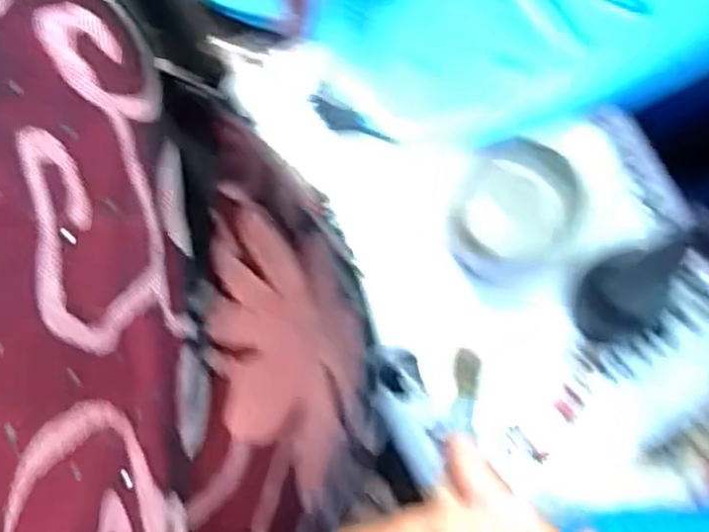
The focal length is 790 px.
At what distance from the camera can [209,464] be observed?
32.5cm

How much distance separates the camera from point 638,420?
52.6cm

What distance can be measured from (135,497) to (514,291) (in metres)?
0.34

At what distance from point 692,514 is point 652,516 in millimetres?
24

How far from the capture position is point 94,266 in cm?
24.5

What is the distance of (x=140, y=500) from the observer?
0.26 m

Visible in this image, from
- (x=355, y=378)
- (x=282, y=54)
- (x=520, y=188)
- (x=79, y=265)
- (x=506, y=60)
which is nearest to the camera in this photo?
(x=506, y=60)

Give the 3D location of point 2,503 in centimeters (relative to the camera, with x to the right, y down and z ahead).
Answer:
(-9.6, 6.5, 21.3)

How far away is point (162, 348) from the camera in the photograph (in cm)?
27.4

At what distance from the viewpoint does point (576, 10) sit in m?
0.19

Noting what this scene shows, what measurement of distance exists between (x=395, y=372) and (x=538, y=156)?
0.549 ft

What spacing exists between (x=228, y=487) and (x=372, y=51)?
200 mm

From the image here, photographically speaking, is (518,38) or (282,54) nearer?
(518,38)

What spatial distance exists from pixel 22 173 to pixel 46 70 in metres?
0.04

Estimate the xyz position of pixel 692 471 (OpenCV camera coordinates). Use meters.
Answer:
(0.216, 0.131, 0.509)

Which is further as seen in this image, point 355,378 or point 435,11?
point 355,378

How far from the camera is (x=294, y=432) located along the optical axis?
35.4 cm

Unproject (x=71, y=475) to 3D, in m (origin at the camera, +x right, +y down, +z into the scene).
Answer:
(-0.083, 0.061, 0.229)

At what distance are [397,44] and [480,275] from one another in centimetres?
33.8

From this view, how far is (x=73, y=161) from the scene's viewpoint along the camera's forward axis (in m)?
0.24

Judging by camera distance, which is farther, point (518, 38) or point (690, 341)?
point (690, 341)

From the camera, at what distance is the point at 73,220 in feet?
0.79

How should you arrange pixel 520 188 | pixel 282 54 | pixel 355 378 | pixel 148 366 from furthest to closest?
pixel 282 54
pixel 520 188
pixel 355 378
pixel 148 366
